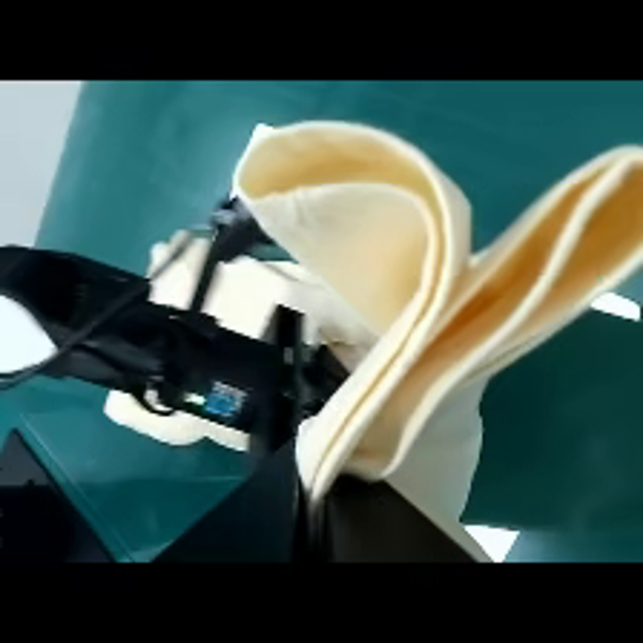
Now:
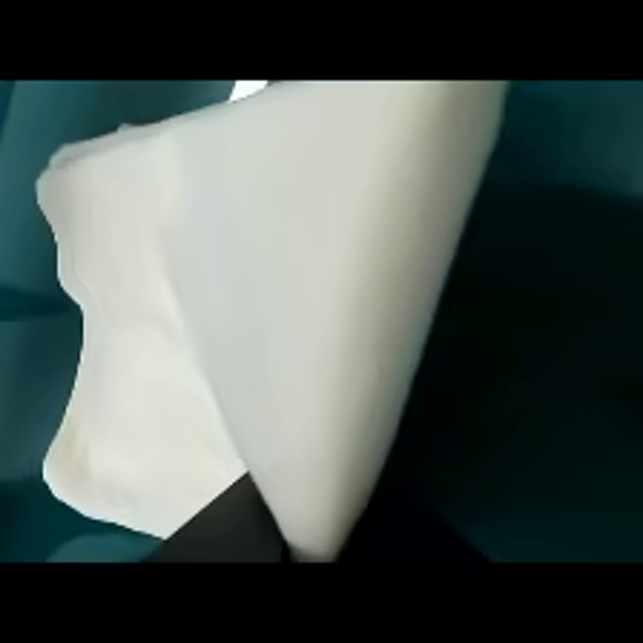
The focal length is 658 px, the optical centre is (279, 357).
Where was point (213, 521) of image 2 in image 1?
on the gripper
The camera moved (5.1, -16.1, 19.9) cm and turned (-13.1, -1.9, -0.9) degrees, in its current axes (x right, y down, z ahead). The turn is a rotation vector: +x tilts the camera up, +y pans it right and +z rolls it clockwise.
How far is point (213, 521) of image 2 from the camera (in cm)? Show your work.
In image 1: it moves with the camera, so can't triangulate
Estimated depth ≈ 11.7 cm
